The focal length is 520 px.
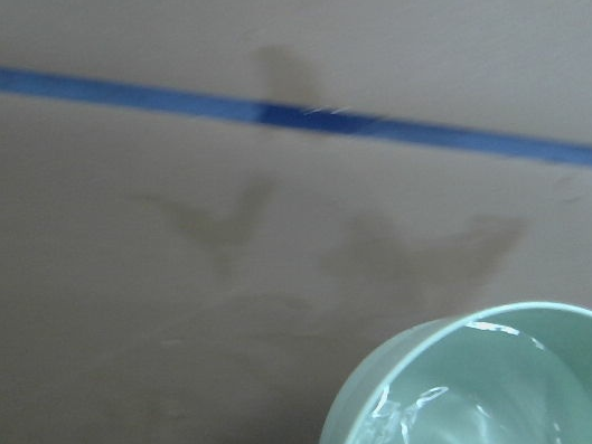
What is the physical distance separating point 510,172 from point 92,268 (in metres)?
0.18

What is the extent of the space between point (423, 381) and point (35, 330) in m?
0.15

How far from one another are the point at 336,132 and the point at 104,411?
0.14 metres

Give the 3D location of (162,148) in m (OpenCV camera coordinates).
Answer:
(-0.053, -0.029, 0.206)

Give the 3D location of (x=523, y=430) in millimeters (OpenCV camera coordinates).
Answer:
(87, 80, 201)

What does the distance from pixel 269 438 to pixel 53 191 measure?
0.13 m

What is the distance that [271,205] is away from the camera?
210 millimetres

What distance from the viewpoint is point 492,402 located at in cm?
20.0

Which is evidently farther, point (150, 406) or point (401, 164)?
point (401, 164)

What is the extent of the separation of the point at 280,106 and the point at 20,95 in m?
0.10

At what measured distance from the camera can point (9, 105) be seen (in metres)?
0.20

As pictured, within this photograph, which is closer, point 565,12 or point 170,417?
point 170,417

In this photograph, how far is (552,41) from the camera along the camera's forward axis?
0.776 ft

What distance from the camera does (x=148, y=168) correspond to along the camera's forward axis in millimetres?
204

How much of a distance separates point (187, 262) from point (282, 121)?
69mm

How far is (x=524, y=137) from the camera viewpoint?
0.23 meters

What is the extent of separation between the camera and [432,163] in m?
0.22

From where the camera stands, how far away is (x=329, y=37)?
219mm

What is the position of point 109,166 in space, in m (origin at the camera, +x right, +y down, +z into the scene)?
(-0.073, -0.022, 0.202)

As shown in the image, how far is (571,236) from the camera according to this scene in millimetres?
234
